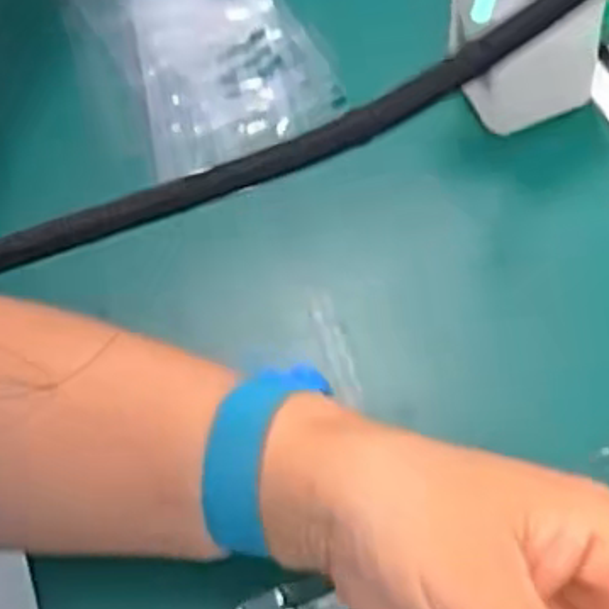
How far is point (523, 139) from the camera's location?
450 mm

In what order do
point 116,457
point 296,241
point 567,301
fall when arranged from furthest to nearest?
point 296,241 > point 567,301 > point 116,457

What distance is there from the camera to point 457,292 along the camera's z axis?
1.422ft

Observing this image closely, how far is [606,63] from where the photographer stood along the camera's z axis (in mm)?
476

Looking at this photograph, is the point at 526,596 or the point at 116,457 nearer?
the point at 526,596

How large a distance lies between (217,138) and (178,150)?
0.78 inches

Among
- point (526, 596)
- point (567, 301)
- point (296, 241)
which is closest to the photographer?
point (526, 596)

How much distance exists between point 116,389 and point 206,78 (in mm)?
197

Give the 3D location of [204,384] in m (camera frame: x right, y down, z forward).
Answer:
(-0.033, 0.026, 0.346)

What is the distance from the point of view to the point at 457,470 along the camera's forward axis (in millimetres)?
294

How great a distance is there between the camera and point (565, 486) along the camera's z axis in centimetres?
28.5

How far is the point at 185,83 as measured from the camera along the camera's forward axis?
491 millimetres

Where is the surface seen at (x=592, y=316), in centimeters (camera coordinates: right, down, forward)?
(11.9, 0.5, 41.0)

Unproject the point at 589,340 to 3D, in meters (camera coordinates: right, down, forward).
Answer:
(0.116, 0.014, 0.406)

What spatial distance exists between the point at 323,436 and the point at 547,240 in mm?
165

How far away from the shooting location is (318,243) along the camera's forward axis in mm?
458

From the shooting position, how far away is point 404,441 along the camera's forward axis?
0.308m

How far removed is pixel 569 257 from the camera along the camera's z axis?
423 mm

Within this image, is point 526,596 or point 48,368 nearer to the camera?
point 526,596

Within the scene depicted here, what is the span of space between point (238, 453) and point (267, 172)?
7.69 inches

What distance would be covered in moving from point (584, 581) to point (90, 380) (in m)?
0.174

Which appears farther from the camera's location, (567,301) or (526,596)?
(567,301)

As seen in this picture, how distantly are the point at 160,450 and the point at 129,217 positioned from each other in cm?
18.9
